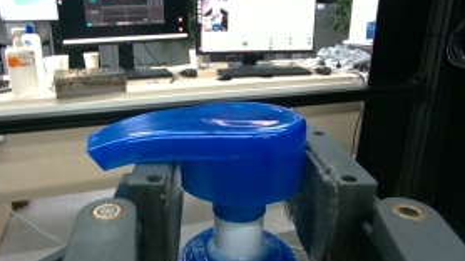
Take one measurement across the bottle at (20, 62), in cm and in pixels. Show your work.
Real span ~ 8.7 cm
Endpoints: (8, 64), (34, 60)
Apparent span = sqrt((34 - 8)**2 + (64 - 60)**2) = 26 px
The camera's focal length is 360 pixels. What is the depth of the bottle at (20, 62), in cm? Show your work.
Depth = focal length * real span / apparent span = 360 * 8.7 / 26 = 120.5 cm
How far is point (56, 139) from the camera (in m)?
1.398
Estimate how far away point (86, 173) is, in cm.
147.4
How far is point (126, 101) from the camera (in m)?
1.068
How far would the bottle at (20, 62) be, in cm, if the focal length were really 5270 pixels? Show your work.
Depth = focal length * real span / apparent span = 5270 * 8.7 / 26 = 1763.4 cm
